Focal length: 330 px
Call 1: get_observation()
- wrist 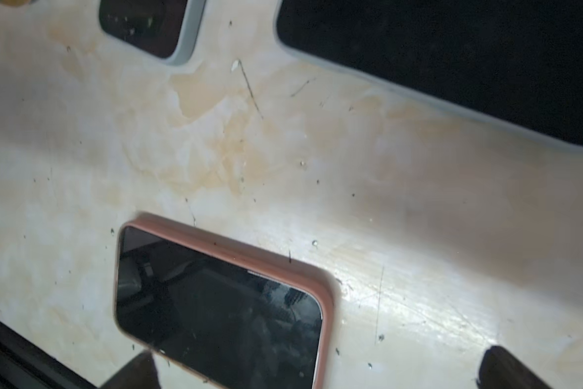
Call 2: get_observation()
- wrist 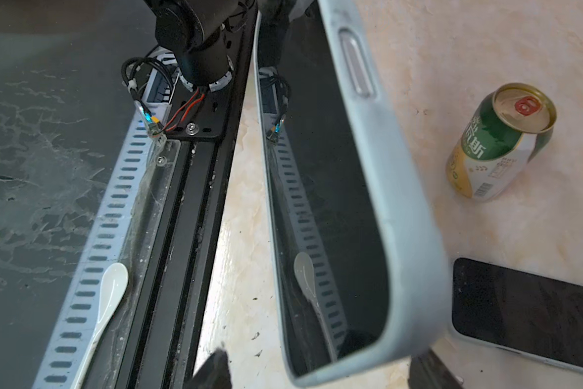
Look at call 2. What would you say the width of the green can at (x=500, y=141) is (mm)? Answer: The green can at (x=500, y=141) measures 62 mm across.
